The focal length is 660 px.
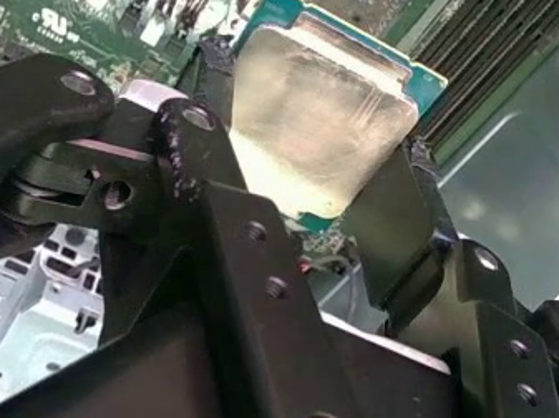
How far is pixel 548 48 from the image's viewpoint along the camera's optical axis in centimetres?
27.4

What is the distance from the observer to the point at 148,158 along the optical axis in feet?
0.353

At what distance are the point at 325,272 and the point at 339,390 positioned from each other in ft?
0.976

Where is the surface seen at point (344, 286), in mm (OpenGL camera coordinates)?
(34, -40, -349)

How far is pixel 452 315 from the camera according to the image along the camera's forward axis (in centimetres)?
10.7

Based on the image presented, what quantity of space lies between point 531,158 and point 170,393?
229 millimetres

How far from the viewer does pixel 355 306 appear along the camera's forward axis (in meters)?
0.330

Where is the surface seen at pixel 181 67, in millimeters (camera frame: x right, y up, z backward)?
(-42, 61, -281)

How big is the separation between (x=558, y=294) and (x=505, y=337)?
5.56 inches

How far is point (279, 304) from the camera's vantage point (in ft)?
0.253

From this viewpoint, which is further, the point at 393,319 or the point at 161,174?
the point at 393,319

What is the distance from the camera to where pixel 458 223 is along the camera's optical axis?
0.949 ft

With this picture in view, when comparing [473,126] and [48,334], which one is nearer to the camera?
[48,334]

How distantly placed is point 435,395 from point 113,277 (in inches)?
2.03

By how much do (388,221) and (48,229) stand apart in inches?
2.86

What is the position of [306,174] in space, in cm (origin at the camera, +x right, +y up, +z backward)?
(0.6, 0.8, -15.5)

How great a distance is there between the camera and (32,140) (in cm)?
8.9

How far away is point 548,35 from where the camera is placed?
0.270m

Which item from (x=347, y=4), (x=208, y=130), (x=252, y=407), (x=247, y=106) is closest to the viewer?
(x=252, y=407)

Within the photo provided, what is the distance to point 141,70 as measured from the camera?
282 mm

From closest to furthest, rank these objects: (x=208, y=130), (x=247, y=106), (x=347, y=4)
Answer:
(x=208, y=130) < (x=247, y=106) < (x=347, y=4)

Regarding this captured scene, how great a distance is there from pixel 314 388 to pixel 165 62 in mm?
232

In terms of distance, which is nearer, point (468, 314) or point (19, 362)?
point (468, 314)
